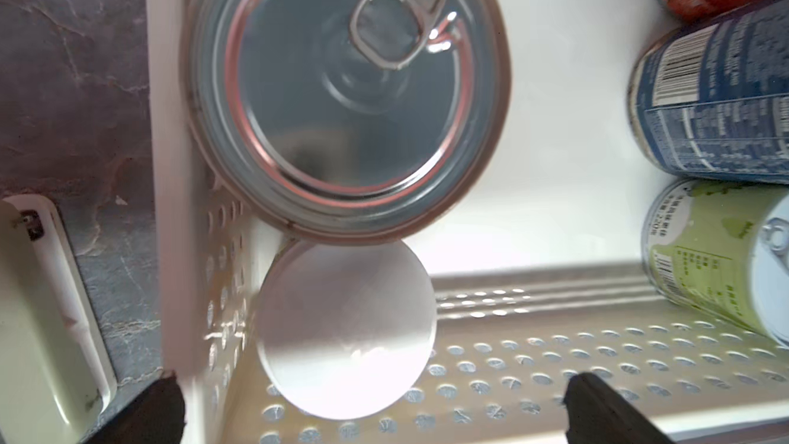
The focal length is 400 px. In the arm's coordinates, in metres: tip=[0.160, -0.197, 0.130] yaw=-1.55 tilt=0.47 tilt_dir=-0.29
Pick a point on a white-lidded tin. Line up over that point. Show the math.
White-lidded tin: pixel (345, 328)
Where the gripper would land: (353, 315)
Offset right in the image ≈ -0.003 m
Offset up in the image ≈ -0.004 m
Image right, in the arm's axes = (cos(yaw), sin(yaw)) = (cos(-1.55), sin(-1.55)) = (0.021, -1.000)
Image up, in the arm's axes = (-sin(yaw), cos(yaw)) = (1.000, 0.021)
Move = offset right × image right + offset up × image up = -0.003 × (0.021, -1.000) + (-0.004) × (1.000, 0.021) = (-0.004, 0.003) m
Goal = tip + move = (0.160, -0.197) + (-0.004, 0.003) = (0.156, -0.194) m
Distance to move = √((-0.004)² + 0.003²) = 0.005 m
Lined up before the move (within 0.02 m)? 0.005 < 0.02, so yes
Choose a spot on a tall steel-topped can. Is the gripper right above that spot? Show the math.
Tall steel-topped can: pixel (349, 62)
Where the gripper would land: (353, 315)
Offset right in the image ≈ -0.004 m
Offset up in the image ≈ 0.077 m
Image right, in the arm's axes = (cos(yaw), sin(yaw)) = (cos(-1.55), sin(-1.55)) = (0.021, -1.000)
Image up, in the arm's axes = (-sin(yaw), cos(yaw)) = (1.000, 0.021)
Move = offset right × image right + offset up × image up = -0.004 × (0.021, -1.000) + 0.077 × (1.000, 0.021) = (0.077, 0.006) m
Goal = tip + move = (0.160, -0.197) + (0.077, 0.006) = (0.237, -0.191) m
Distance to move = √(0.077² + 0.006²) = 0.077 m
Lined up (within 0.02 m)? 0.077 ≥ 0.02, so no
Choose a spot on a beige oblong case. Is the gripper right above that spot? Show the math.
Beige oblong case: pixel (13, 321)
Where the gripper would land: (353, 315)
Offset right in the image ≈ -0.133 m
Offset up in the image ≈ -0.008 m
Image right, in the arm's axes = (cos(yaw), sin(yaw)) = (cos(-1.55), sin(-1.55)) = (0.021, -1.000)
Image up, in the arm's axes = (-sin(yaw), cos(yaw)) = (1.000, 0.021)
Move = offset right × image right + offset up × image up = -0.133 × (0.021, -1.000) + (-0.008) × (1.000, 0.021) = (-0.011, 0.133) m
Goal = tip + move = (0.160, -0.197) + (-0.011, 0.133) = (0.149, -0.064) m
Distance to move = √((-0.011)² + 0.133²) = 0.133 m
Lined up (within 0.02 m)? 0.133 ≥ 0.02, so no
